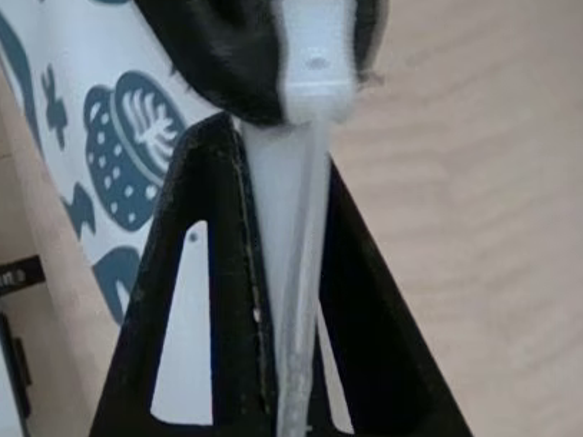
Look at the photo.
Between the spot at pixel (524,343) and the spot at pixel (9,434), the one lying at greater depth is the spot at pixel (9,434).
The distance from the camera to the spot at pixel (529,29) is 33.0 cm.
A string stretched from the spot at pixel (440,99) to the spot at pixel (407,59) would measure 1.8 cm.
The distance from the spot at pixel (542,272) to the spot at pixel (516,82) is 6.5 cm.
